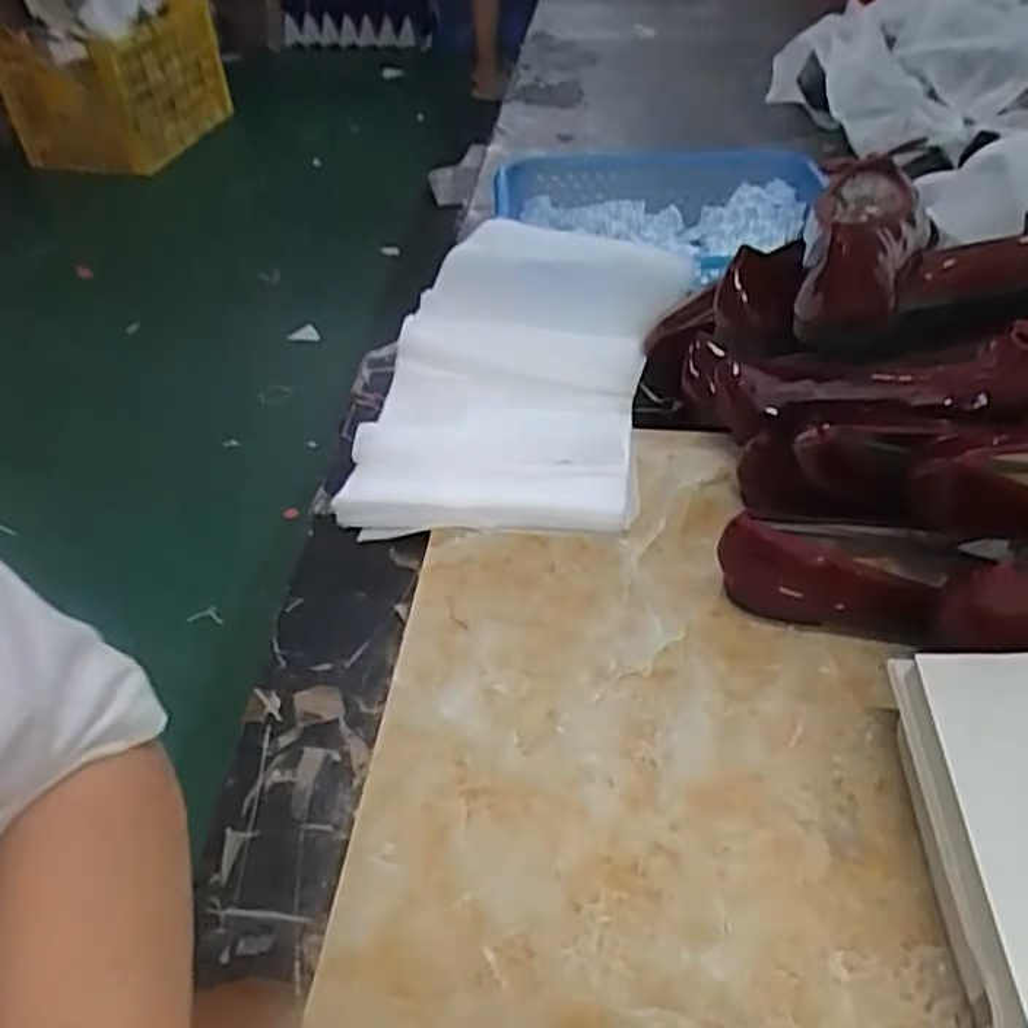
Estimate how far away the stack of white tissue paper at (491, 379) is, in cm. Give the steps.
Edges: (553, 229), (474, 529)
Actual span ≈ 23.8 cm
Span in the image = √((553 - 474)² + (529 - 229)²) = 310 px
Focal length ≈ 860 px
Distance from the camera = focal length × actual span / span in the image = 860 × 23.8 / 310 = 66.0 cm
